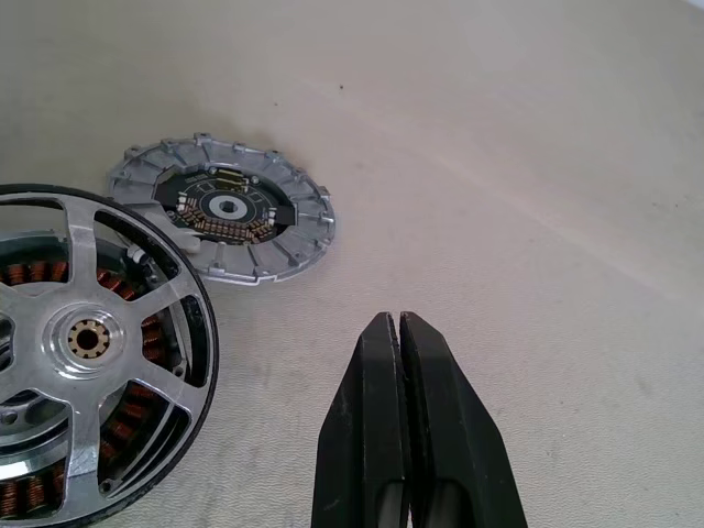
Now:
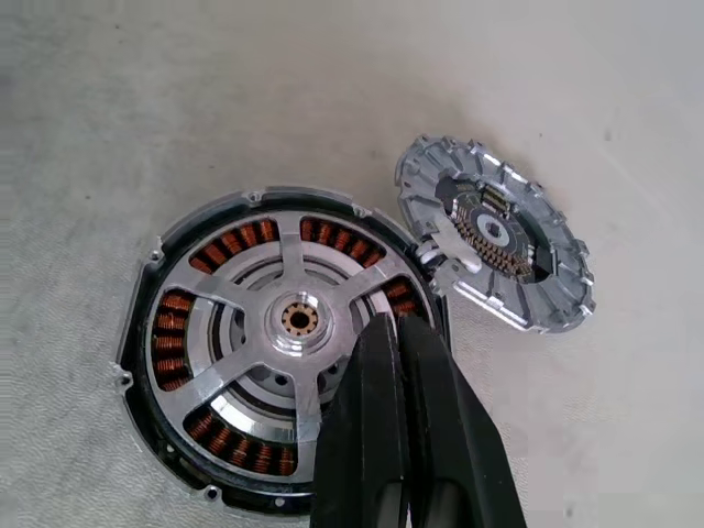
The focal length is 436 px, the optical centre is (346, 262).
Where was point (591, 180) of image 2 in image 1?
[331, 130]
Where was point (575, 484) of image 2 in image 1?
hidden
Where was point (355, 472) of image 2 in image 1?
on the gripper
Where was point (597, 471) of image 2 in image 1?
hidden
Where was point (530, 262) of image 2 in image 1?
[271, 222]
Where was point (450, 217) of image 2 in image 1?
[172, 211]
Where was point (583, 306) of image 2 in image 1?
[321, 242]
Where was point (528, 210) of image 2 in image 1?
[267, 177]
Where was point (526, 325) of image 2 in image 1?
[254, 279]
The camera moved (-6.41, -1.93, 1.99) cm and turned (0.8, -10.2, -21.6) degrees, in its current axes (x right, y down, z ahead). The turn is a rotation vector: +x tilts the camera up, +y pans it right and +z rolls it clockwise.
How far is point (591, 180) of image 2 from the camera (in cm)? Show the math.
Match in image 1: (331, 130)
Lens distortion: small
Corrected for the turn = (331, 130) rotated by (-0.8, 10.2, 21.6) degrees = (457, 152)
Parallax in x = 457 − 591 = -134 px
Pixels from centre = 457 − 346 = 111 px
Depth = (focal length × move right − pixels from centre × move ahead) / parallax = (436 × (-6.41) − 111 × 1.99) / (-134) = (-2794.76 − 220.89) / (-134) = -3015.65 / (-134) = 22.5 cm
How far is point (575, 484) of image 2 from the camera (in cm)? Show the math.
Match in image 1: hidden, so can't triangulate
Depth by eye ≈ 14.7 cm
